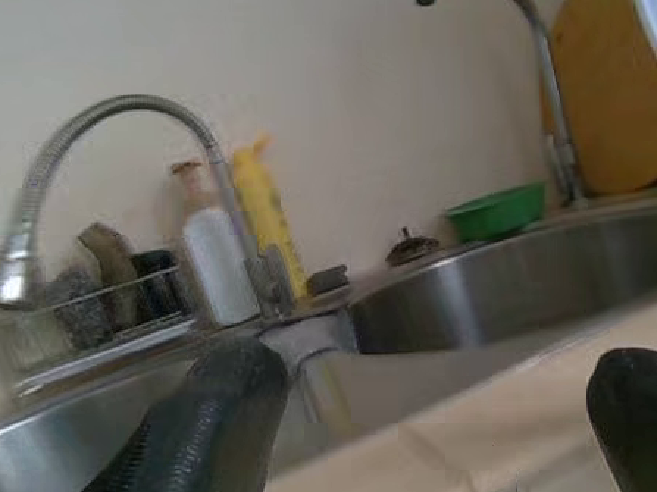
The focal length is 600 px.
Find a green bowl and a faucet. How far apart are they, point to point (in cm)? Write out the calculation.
Green bowl: at (494, 216), depth ≈ 74.5 cm
Faucet: at (560, 150), depth ≈ 82.8 cm
Gap in the image plane ≈ 14.9 cm
Depth gap = 82.8 - 74.5 = 8.3 cm
Total distance = √(gap in the image plane² + depth gap²) = √(14.9² + 8.3²) = 17.1 cm
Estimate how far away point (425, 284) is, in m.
0.711
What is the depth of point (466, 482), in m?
0.214
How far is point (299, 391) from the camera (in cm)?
41.1
